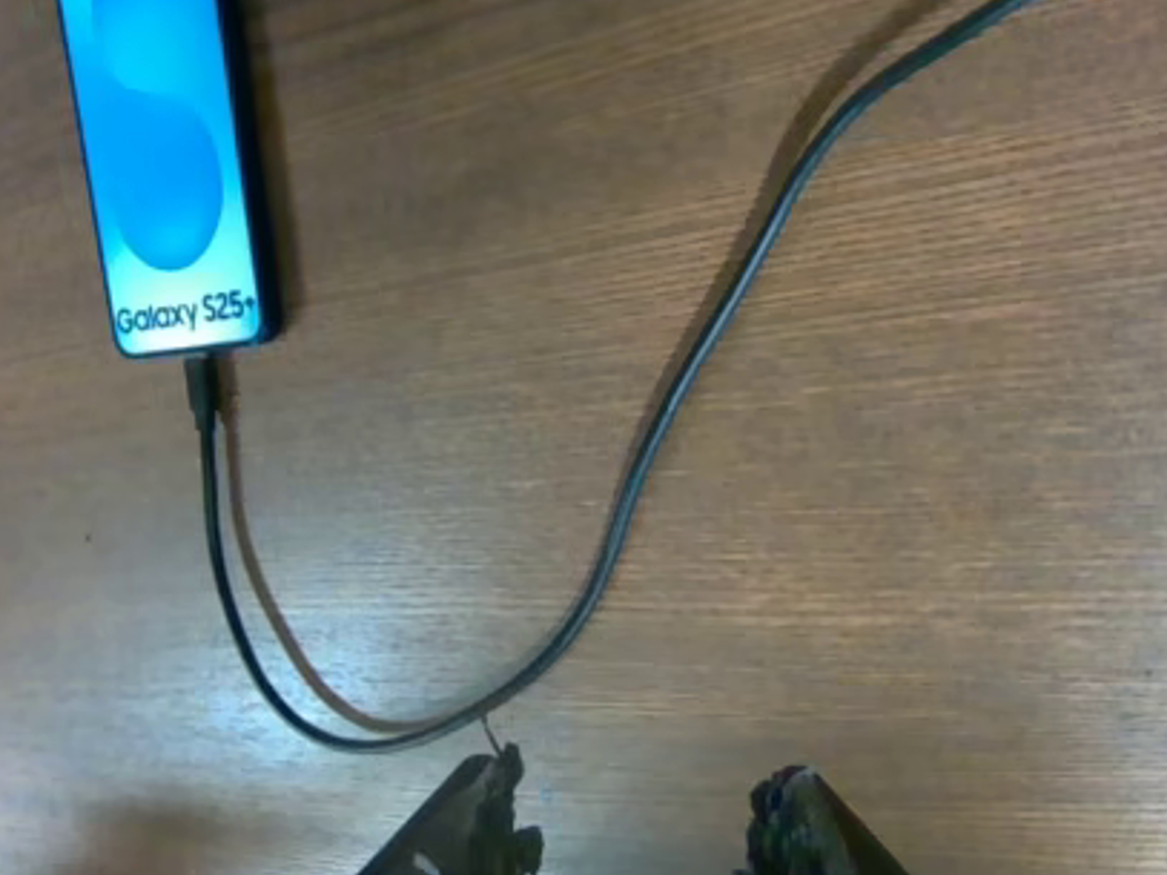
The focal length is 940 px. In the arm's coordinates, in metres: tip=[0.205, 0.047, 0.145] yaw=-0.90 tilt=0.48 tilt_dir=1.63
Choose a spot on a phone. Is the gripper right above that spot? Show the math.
Phone: at (153, 38)
Going straight down, the gripper lands at: (889, 516)
Error right in the image ≈ -0.238 m
Error up in the image ≈ 0.138 m
Image right, in the arm's axes = (cos(yaw), sin(yaw)) = (cos(-0.90), sin(-0.90)) = (0.622, -0.783)
Image up, in the arm's axes = (-sin(yaw), cos(yaw)) = (0.783, 0.622)
Move = error right * image right + error up * image up = -0.238 * (0.622, -0.783) + 0.138 * (0.783, 0.622) = (-0.040, 0.272) m
Goal = tip + move = (0.205, 0.047) + (-0.040, 0.272) = (0.165, 0.319) m
Distance to move = sqrt((-0.040)^2 + 0.272^2) = 0.275 m
Lined up (within 0.02 m)? 0.275 >= 0.02, so no
